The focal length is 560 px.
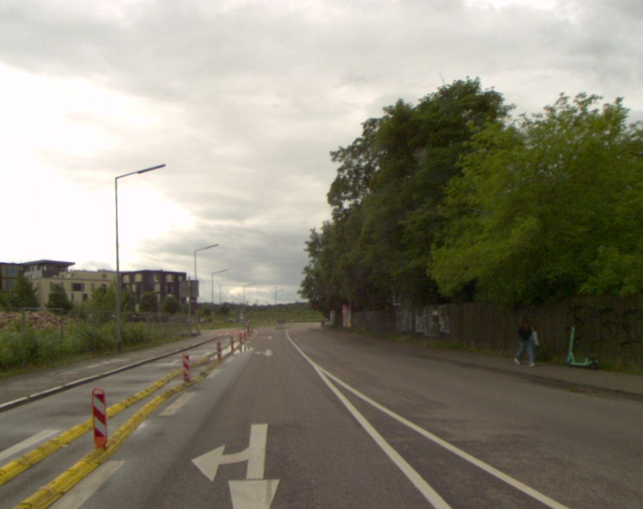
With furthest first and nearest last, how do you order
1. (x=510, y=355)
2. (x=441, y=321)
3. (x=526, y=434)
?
(x=441, y=321) → (x=510, y=355) → (x=526, y=434)

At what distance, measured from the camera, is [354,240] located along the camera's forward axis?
3306 cm

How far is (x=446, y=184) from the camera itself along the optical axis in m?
26.0

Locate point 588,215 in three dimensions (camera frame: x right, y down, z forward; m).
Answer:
(7.20, -0.99, 16.51)

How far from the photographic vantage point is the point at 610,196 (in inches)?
683

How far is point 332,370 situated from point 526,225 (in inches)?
271

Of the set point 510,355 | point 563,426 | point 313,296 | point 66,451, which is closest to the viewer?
point 66,451

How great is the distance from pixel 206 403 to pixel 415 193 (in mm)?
17700

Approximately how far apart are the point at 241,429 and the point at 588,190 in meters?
15.2

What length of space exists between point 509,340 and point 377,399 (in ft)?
38.0

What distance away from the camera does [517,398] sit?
1203cm

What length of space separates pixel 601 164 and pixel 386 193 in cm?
1640

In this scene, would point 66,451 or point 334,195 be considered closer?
point 66,451

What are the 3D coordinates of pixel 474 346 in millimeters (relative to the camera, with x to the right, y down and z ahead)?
(6306, 3942, 24172)

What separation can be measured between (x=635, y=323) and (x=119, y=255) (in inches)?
821

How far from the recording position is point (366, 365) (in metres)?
19.5

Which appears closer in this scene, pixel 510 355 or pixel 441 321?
pixel 510 355

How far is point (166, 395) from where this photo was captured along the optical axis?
11.3m

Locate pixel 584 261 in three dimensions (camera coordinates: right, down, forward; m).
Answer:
(7.29, 0.27, 16.78)

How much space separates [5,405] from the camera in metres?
10.6

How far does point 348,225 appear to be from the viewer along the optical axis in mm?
33437

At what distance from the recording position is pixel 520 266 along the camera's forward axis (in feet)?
57.4
